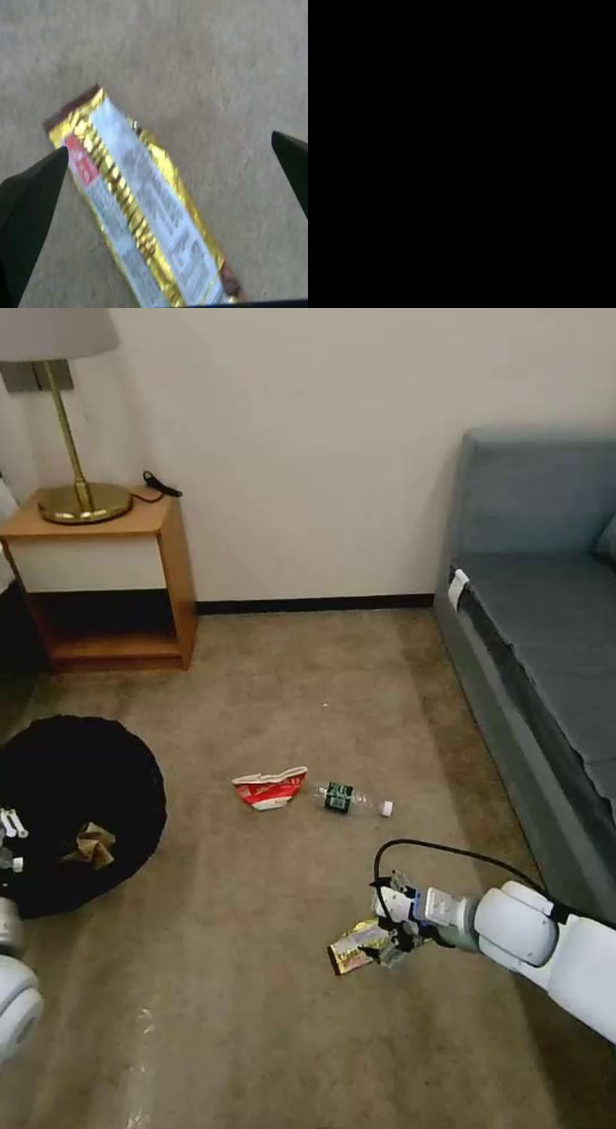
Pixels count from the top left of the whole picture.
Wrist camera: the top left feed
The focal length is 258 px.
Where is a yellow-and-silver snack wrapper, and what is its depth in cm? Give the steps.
Pixel: (145, 198)
Opposite edges: (100, 229), (183, 183)
Span in pixels = sqrt((183 - 100)**2 + (229 - 183)**2) = 95 px
True span ~ 7.5 cm
Depth = focal length * true span / span in pixels = 258 * 7.5 / 95 = 20.4 cm
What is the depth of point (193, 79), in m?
0.255
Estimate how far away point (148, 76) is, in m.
0.242
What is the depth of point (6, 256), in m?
0.075
